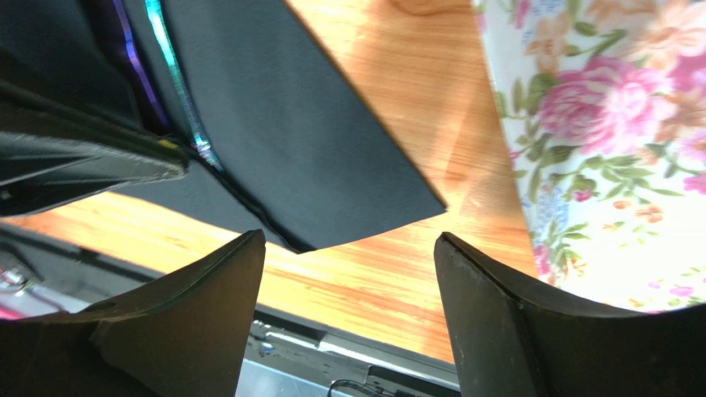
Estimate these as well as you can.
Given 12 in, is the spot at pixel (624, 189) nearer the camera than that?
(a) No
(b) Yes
b
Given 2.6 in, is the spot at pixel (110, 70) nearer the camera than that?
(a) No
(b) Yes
a
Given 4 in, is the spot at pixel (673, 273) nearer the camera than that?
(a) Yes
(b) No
b
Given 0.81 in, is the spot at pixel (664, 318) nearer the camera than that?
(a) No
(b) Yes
a
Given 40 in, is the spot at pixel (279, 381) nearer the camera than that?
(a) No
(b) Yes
b
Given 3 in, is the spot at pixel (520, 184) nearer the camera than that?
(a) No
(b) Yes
a
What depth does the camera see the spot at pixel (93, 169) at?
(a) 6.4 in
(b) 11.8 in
a
